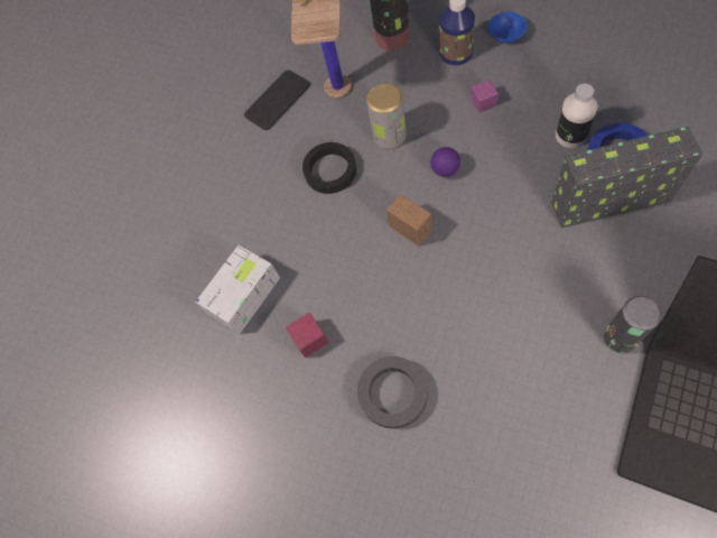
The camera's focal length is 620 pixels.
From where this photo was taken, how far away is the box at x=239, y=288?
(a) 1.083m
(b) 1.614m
a
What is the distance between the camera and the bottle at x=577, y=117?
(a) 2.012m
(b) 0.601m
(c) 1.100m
c
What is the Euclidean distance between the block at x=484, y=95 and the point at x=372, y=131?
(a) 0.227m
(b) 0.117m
a
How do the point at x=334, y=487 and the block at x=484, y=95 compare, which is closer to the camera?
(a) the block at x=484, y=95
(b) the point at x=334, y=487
b
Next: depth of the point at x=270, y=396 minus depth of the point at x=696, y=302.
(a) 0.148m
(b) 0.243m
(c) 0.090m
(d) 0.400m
a
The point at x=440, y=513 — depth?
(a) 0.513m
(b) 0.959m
b
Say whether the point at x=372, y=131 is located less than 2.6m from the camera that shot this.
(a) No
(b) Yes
b
